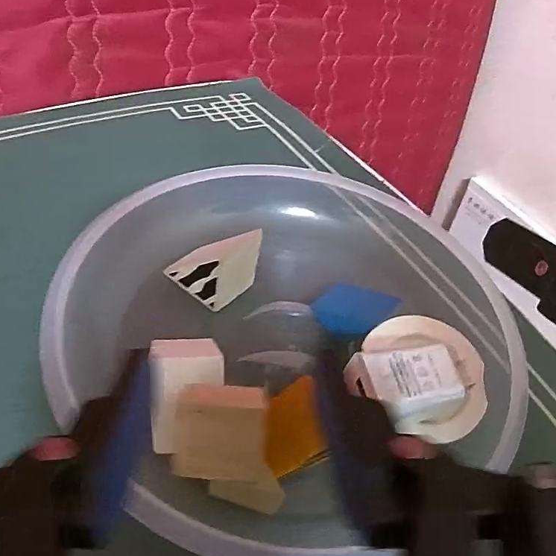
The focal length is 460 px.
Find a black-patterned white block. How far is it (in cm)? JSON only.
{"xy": [215, 271], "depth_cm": 21.5}
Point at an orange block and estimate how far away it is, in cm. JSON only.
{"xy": [294, 425], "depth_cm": 16.2}
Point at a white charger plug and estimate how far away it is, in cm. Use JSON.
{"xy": [414, 380], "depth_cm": 16.0}
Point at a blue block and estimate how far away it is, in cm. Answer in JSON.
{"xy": [353, 310], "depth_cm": 21.4}
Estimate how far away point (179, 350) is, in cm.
18.0
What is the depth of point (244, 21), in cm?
45.4
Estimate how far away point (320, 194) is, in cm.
27.7
